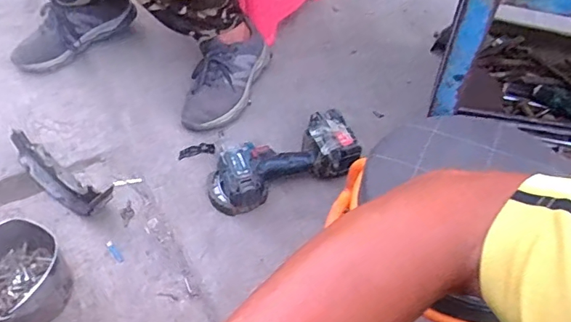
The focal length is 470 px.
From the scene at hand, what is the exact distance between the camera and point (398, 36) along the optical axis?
3.576 ft

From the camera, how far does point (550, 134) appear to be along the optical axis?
789 mm

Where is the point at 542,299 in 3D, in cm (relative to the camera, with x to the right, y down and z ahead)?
(12.4, 6.7, 22.6)

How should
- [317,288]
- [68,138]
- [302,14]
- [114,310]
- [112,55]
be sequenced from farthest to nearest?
[302,14] → [112,55] → [68,138] → [114,310] → [317,288]

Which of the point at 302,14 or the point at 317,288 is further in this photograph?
the point at 302,14

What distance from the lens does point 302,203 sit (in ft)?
2.668

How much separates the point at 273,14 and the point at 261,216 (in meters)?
0.482

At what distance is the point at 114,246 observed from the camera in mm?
752

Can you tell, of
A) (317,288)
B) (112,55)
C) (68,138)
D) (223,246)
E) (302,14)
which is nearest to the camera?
(317,288)

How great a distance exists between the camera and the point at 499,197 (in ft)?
0.932

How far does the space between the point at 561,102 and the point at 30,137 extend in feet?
3.200

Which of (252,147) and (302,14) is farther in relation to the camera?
(302,14)

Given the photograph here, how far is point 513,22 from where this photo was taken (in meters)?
0.941

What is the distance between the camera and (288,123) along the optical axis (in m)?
0.948

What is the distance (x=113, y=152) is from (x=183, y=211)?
188 millimetres

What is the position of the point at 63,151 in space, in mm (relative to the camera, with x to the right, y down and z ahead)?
(-412, -17, 874)

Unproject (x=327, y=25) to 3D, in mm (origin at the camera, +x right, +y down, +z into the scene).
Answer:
(100, -325, 1125)

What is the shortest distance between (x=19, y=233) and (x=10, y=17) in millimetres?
581

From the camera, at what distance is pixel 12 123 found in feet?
2.999

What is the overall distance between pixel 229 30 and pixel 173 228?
38.6cm

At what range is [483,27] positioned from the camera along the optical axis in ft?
1.890

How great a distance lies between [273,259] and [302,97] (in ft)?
1.315

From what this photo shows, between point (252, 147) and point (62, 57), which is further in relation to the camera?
point (62, 57)
